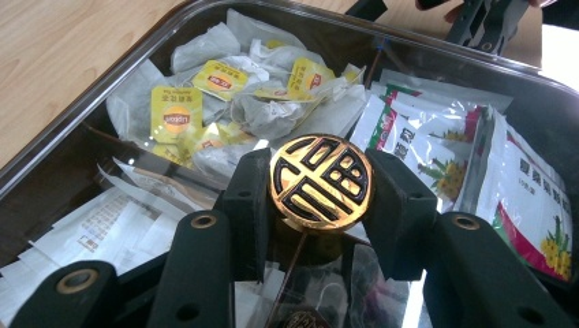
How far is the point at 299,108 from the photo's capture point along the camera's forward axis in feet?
0.491

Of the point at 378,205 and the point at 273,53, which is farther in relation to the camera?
the point at 273,53

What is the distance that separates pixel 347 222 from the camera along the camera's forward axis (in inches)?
3.29

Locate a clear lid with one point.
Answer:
(82,129)

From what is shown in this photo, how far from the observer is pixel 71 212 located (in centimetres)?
15.6

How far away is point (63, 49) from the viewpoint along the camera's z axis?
0.253 metres

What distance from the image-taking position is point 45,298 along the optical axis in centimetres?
5.1

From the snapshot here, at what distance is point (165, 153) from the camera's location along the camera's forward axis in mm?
161

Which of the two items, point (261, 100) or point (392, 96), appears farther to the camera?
point (392, 96)

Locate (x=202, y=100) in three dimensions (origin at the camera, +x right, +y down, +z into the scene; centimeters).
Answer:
(-5.0, -3.7, 17.1)

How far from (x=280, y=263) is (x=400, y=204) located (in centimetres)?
8.0

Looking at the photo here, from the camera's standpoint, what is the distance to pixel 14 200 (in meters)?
0.130

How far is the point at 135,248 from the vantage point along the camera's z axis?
0.461ft

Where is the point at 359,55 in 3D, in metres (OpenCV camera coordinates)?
(0.046, -0.071, 0.192)

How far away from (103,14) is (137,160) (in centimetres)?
22.2

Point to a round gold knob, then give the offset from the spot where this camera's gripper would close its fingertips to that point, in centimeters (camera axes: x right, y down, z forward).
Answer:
(321, 183), offset (0.0, -0.2, -2.5)

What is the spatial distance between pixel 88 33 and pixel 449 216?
0.320 m

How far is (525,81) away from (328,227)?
0.525ft

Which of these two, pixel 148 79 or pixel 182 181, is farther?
pixel 148 79
